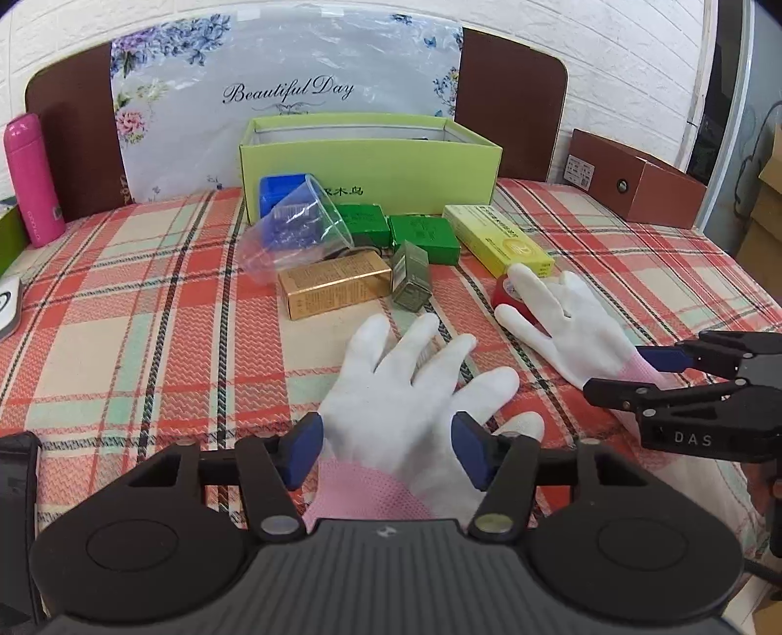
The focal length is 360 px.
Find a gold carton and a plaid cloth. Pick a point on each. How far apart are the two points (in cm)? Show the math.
Gold carton: pixel (337, 283), depth ≈ 25.8 cm
Plaid cloth: pixel (142, 342), depth ≈ 22.5 cm
Gap across the image ≈ 15.2 cm
Depth gap = 25.8 − 22.5 = 3.3 cm
Distance = √(gap across the image² + depth gap²) = √(15.2² + 3.3²) = 15.6 cm
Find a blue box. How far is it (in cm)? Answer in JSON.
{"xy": [272, 188], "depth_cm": 29.4}
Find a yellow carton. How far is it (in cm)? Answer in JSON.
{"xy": [489, 234], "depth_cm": 34.4}
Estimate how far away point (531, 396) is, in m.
0.223
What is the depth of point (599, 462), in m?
0.081
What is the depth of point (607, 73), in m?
0.475
